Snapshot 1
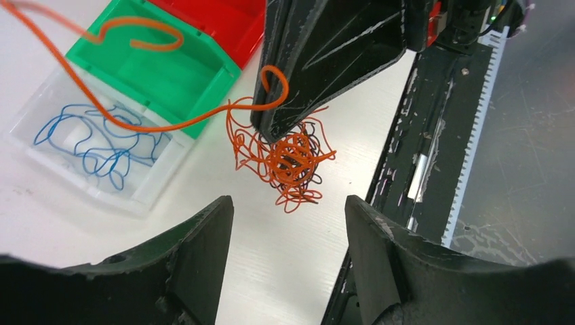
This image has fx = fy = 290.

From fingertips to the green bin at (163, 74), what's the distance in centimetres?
approx. 38.5 cm
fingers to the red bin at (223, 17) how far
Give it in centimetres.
approx. 42.0 cm
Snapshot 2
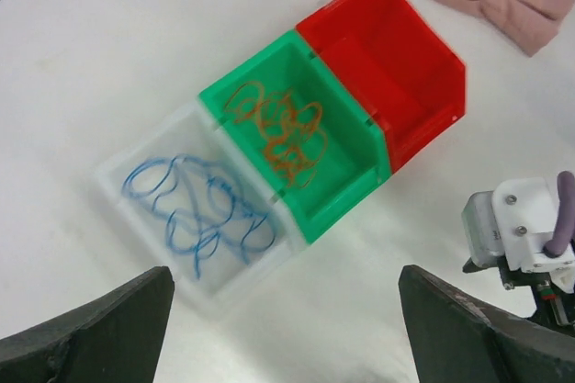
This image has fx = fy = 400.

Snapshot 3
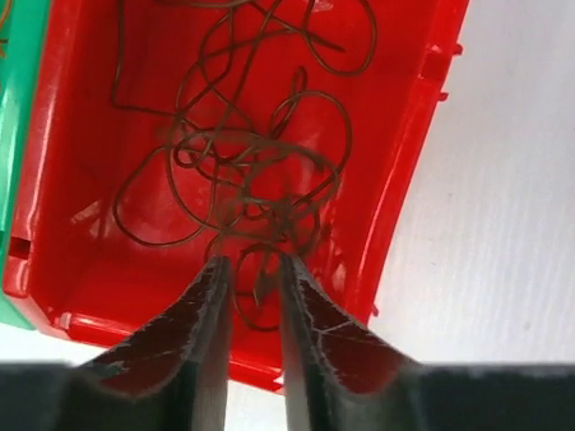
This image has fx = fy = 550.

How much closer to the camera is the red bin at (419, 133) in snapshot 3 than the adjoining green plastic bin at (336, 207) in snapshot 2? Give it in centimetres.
24.5 cm
